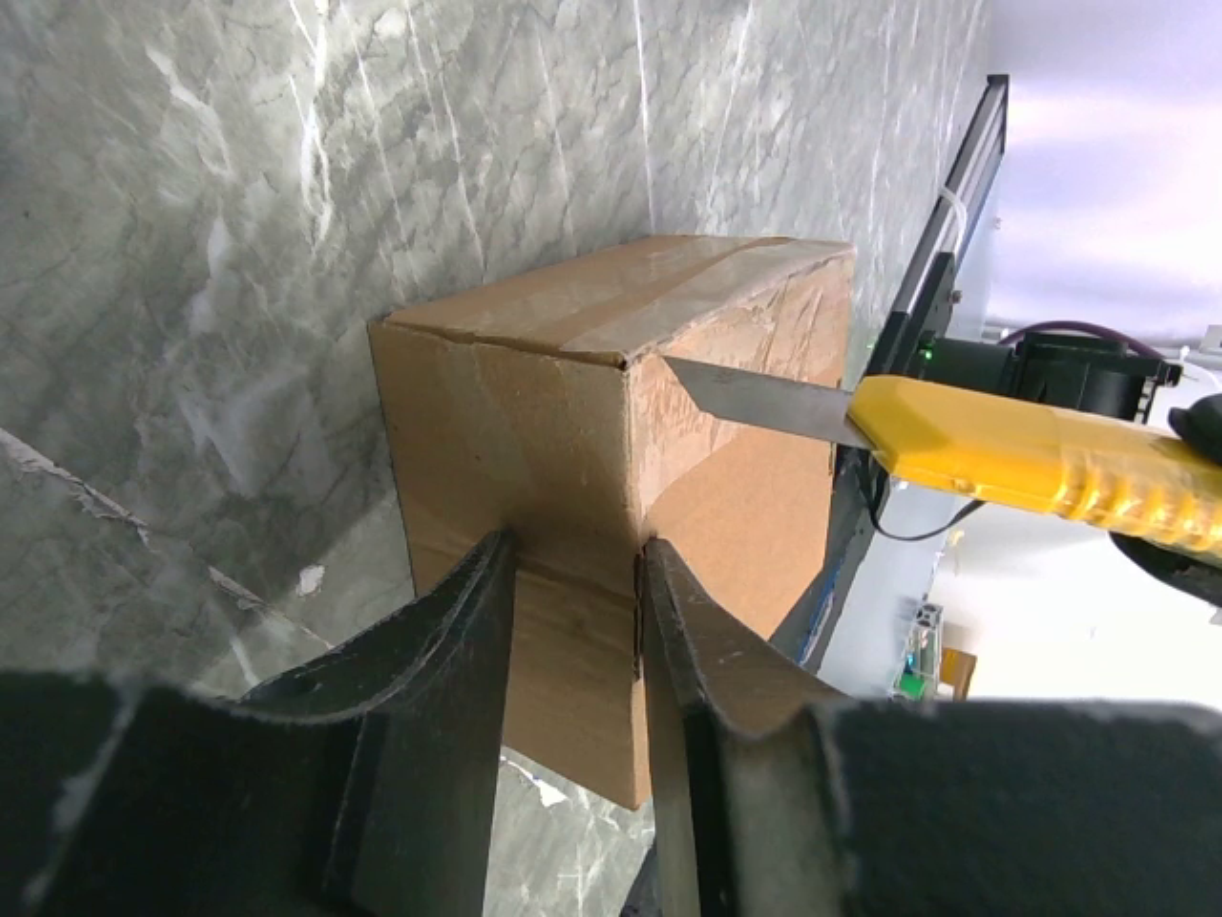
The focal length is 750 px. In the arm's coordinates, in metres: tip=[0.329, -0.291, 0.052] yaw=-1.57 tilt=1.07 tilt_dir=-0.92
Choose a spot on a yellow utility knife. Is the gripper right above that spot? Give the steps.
Yellow utility knife: pixel (1117, 476)
Going straight down, the gripper lands at: (430, 505)
Gap right in the image ≈ 0.008 m
Gap up in the image ≈ 0.032 m
Image right, in the arm's axes = (cos(yaw), sin(yaw)) = (cos(-1.57), sin(-1.57)) = (0.001, -1.000)
Image up, in the arm's axes = (-sin(yaw), cos(yaw)) = (1.000, 0.001)
Move = gap right × image right + gap up × image up = 0.008 × (0.001, -1.000) + 0.032 × (1.000, 0.001) = (0.032, -0.008) m
Target = tip + move = (0.329, -0.291) + (0.032, -0.008) = (0.361, -0.299) m
Length of the move = √(0.032² + (-0.008)²) = 0.033 m
Lined up (within 0.02 m)? 0.033 ≥ 0.02, so no
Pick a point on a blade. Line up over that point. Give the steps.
Blade: pixel (739, 396)
Going straight down, the gripper lands at: (430, 505)
Gap right in the image ≈ 0.003 m
Gap up in the image ≈ 0.036 m
Image right, in the arm's axes = (cos(yaw), sin(yaw)) = (cos(-1.57), sin(-1.57)) = (0.001, -1.000)
Image up, in the arm's axes = (-sin(yaw), cos(yaw)) = (1.000, 0.001)
Move = gap right × image right + gap up × image up = 0.003 × (0.001, -1.000) + 0.036 × (1.000, 0.001) = (0.036, -0.003) m
Target = tip + move = (0.329, -0.291) + (0.036, -0.003) = (0.365, -0.294) m
Length of the move = √(0.036² + (-0.003)²) = 0.036 m
Lined up already (within 0.02 m)? 0.036 ≥ 0.02, so no
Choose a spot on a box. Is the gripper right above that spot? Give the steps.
Box: pixel (541, 419)
Going straight down, the gripper lands at: (430, 505)
Gap right in the image ≈ -0.012 m (measured in the arm's xy plane; from this camera angle, the point appears right of the landing spot)
Gap up in the image ≈ 0.030 m
Image right, in the arm's axes = (cos(yaw), sin(yaw)) = (cos(-1.57), sin(-1.57)) = (0.001, -1.000)
Image up, in the arm's axes = (-sin(yaw), cos(yaw)) = (1.000, 0.001)
Move = gap right × image right + gap up × image up = -0.012 × (0.001, -1.000) + 0.030 × (1.000, 0.001) = (0.030, 0.012) m
Target = tip + move = (0.329, -0.291) + (0.030, 0.012) = (0.359, -0.279) m
Length of the move = √(0.030² + 0.012²) = 0.032 m
Lined up (within 0.02 m)? 0.032 ≥ 0.02, so no
